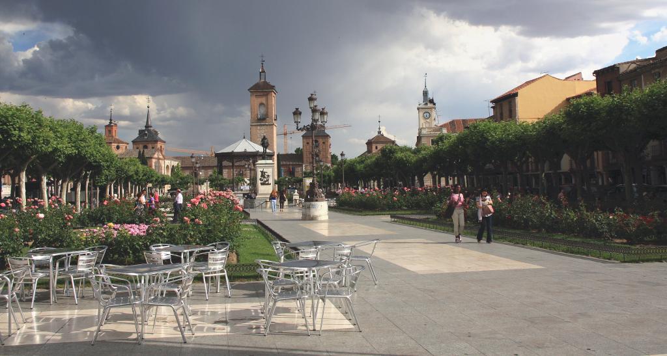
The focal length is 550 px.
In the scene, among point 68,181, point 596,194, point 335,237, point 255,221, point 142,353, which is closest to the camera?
point 142,353

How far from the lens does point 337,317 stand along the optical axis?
6.82 meters

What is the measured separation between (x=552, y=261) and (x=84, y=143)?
3160cm

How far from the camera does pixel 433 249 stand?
1389 cm

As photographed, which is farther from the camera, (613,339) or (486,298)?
(486,298)

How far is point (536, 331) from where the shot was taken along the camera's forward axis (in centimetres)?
590

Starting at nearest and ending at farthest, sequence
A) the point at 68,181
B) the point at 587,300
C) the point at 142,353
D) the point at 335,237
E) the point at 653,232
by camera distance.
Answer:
the point at 142,353 < the point at 587,300 < the point at 653,232 < the point at 335,237 < the point at 68,181

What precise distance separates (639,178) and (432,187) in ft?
44.8

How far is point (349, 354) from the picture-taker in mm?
5250

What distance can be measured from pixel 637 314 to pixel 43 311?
767cm

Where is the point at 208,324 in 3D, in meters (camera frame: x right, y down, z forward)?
(-1.50, 1.76, 6.55)

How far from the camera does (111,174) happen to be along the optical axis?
5009cm

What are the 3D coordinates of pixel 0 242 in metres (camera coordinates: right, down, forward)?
(-6.28, 1.22, 10.29)

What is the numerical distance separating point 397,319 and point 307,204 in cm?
1933

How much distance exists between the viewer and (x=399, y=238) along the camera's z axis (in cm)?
1691

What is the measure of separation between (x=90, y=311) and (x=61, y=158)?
89.2 ft

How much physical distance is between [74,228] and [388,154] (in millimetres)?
48685

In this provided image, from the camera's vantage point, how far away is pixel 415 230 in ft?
65.0

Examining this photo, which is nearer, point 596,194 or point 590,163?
point 596,194

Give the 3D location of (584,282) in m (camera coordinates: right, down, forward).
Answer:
(4.09, 1.70, 8.88)

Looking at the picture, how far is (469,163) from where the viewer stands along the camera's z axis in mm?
43906

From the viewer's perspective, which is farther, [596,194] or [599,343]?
[596,194]

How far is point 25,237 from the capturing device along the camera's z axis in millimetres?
11328
